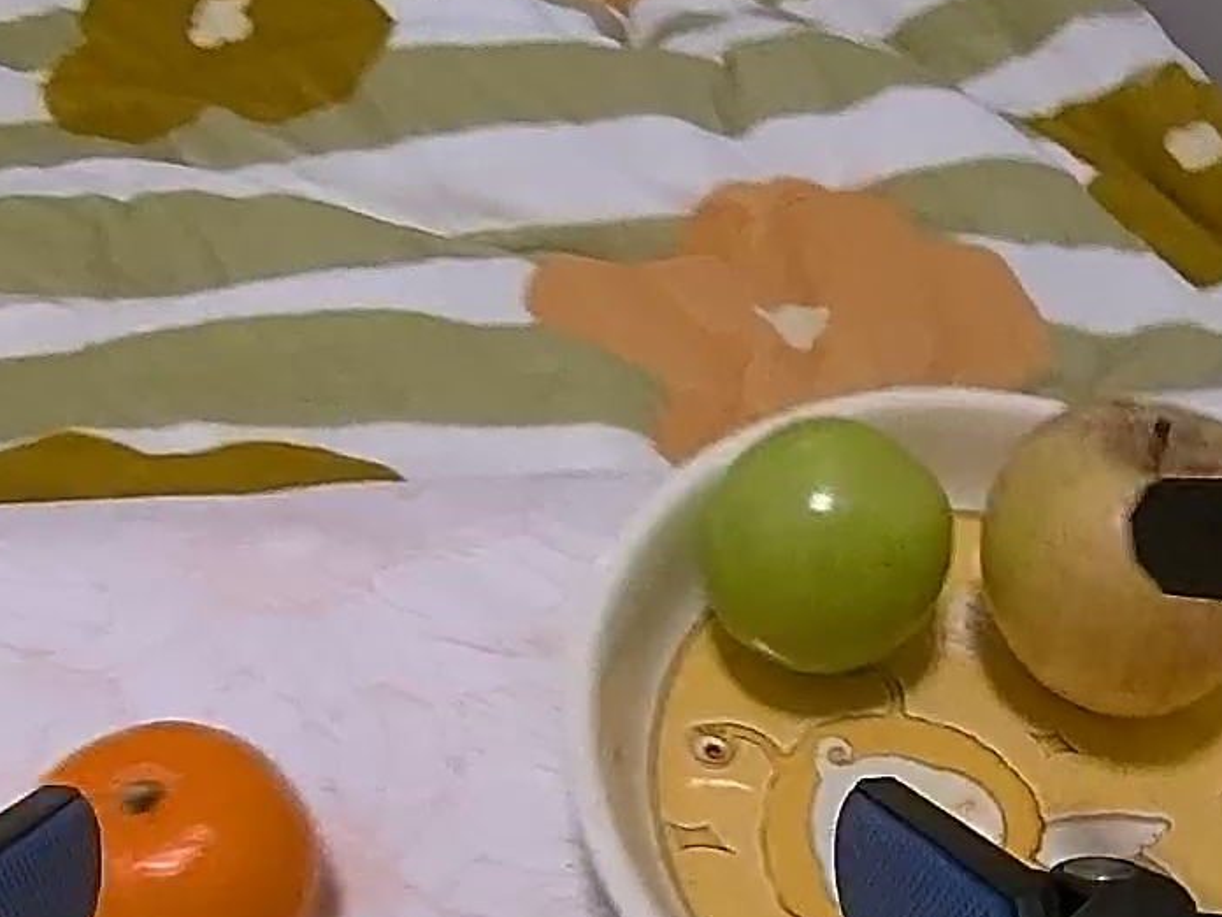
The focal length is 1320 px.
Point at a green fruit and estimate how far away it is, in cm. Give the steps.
Position in the image: (824, 533)
Edges: (768, 658), (881, 433)
Apparent size = sqrt((881 - 768)^2 + (658 - 433)^2) = 252 px
True size: about 5.4 cm
Depth = focal length * true size / apparent size = 1320 * 5.4 / 252 = 28.3 cm
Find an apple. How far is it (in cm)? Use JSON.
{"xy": [1078, 613], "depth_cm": 25.0}
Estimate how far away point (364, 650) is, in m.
0.307
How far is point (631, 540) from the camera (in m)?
0.283
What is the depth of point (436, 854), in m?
0.267
